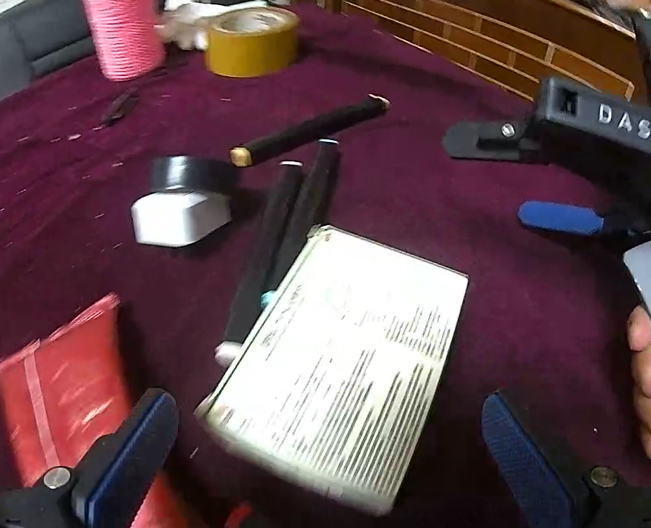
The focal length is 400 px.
Relative to the camera, the white block at (178, 221) sits at a depth of 8 in.
The vector from the wooden cabinet at (462, 21) to the white printed box at (342, 363) has a length of 40 in.
From the viewpoint of this photo, the black tape roll at (194, 173) is 8 in away.
The direct distance between the white block at (178, 221) and the pink wrapped bottle at (123, 21) works out to 13 in.
The vector from the purple table cloth at (10, 208) to pixel (637, 279) has a length of 17 in.
From the viewpoint of this photo, the purple table cloth at (10, 208) is 10 in away.
Ranking the wooden cabinet at (462, 21) and the pink wrapped bottle at (123, 21) by depth, the farther comes out as the wooden cabinet.
